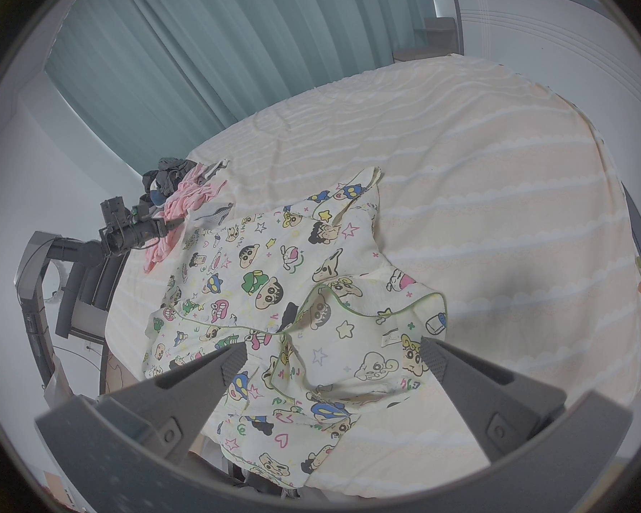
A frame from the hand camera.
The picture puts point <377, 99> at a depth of 473 millimeters.
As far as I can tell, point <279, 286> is 292 millimeters from the camera.
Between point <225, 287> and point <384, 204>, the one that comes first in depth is point <384, 204>.
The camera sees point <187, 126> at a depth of 1231 millimeters.
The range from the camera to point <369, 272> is 237 millimeters.
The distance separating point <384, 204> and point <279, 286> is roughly 216 millimeters.
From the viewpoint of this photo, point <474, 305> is 178 millimeters away.
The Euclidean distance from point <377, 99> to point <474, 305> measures 644 millimeters.
